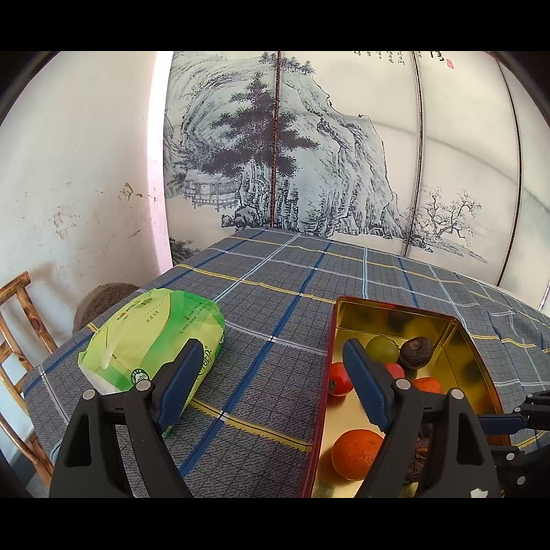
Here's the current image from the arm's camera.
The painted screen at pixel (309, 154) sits 58.9 cm from the camera.
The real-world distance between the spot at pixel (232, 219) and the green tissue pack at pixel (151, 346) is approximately 69.7 cm.
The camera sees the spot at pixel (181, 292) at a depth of 20.2 cm.
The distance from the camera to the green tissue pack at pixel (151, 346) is 13.8 cm.
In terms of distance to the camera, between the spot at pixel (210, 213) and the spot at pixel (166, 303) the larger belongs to the spot at pixel (210, 213).
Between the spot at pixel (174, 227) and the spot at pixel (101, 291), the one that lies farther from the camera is the spot at pixel (174, 227).
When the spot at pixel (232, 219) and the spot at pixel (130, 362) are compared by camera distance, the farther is the spot at pixel (232, 219).
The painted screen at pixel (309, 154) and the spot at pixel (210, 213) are 43.6 cm apart.
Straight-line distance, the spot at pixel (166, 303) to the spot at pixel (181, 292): 2.7 cm.
